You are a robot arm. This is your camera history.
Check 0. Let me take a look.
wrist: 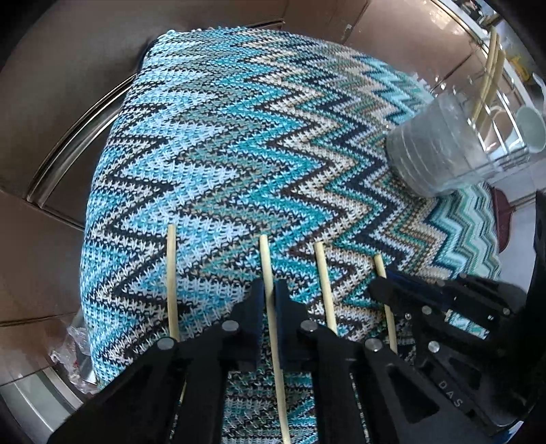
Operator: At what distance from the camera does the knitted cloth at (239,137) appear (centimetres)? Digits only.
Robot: 14.0
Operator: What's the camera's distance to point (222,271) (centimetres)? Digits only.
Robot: 12.0
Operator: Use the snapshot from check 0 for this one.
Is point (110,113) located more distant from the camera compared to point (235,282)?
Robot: yes
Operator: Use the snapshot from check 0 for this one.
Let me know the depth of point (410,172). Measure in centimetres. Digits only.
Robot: 15.1
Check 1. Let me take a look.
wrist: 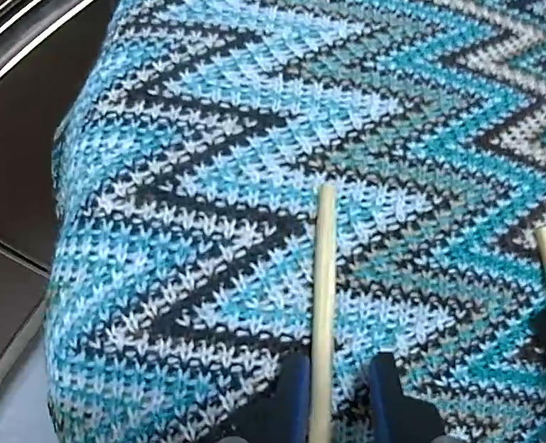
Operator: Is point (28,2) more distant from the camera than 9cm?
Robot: yes
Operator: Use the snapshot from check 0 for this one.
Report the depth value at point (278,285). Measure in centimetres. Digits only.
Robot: 11.3
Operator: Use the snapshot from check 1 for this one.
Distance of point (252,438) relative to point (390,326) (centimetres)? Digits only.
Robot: 6.1
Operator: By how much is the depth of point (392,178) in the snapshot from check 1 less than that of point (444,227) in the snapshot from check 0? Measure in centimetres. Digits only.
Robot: 3.1
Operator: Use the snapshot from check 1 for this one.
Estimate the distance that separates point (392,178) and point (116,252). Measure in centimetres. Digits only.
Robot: 9.2
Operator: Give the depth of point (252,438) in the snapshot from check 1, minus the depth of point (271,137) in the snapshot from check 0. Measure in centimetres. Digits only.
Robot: -6.3
